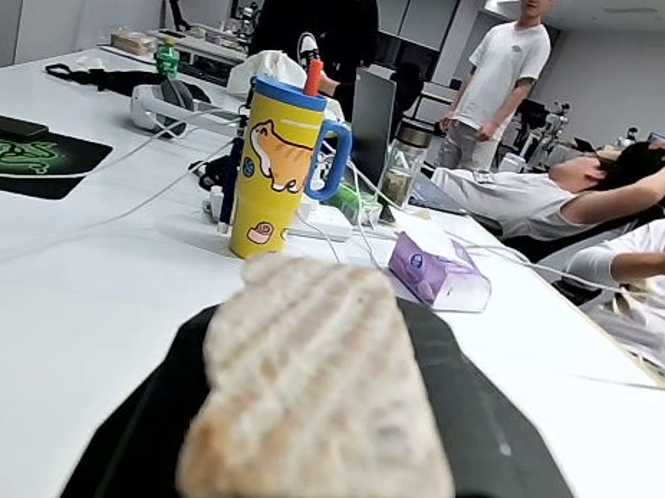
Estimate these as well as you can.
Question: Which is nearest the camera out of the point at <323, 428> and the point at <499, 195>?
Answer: the point at <323, 428>

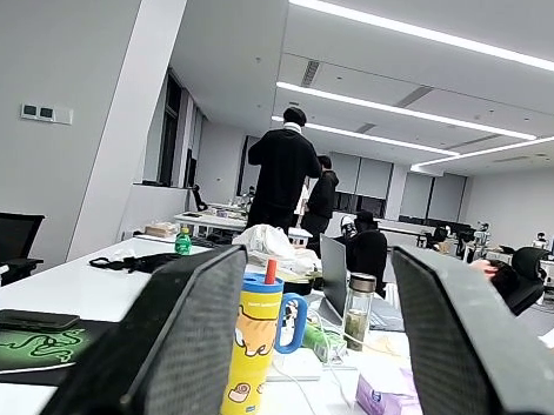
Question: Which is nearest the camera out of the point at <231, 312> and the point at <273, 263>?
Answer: the point at <231, 312>

